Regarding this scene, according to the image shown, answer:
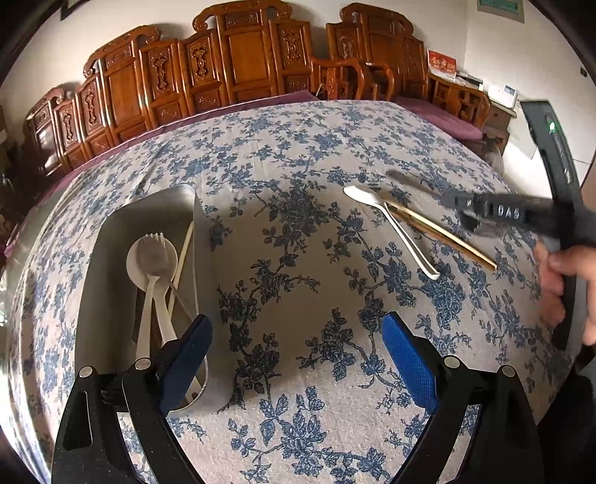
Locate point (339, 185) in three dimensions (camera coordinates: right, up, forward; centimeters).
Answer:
(5.4, 8.6, 28.0)

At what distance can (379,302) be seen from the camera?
180 millimetres

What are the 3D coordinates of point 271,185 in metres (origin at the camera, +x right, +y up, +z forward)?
(-0.034, 0.086, 0.282)

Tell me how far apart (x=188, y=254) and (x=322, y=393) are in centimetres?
18.1

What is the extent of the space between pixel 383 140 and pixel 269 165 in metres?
0.228

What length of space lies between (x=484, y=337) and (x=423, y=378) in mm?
152

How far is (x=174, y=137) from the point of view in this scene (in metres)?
0.448

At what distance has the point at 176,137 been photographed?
44.1cm

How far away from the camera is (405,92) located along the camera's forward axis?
1.066 m

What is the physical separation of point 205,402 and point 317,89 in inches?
49.27

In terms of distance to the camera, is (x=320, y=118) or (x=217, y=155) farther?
(x=320, y=118)

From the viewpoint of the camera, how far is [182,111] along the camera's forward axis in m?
0.912

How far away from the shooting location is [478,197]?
155 millimetres

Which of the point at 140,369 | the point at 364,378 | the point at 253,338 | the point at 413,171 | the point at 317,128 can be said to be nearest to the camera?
the point at 140,369

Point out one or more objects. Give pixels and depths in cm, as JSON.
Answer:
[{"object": "metal tray", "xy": [111, 238], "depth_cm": 18.9}, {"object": "blue floral cloth", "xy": [298, 155], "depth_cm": 33.2}, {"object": "fork", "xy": [152, 261], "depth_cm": 18.4}]

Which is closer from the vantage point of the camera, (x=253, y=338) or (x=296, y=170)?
(x=253, y=338)

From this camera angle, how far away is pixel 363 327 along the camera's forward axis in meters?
0.167

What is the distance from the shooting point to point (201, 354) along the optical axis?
0.302 feet
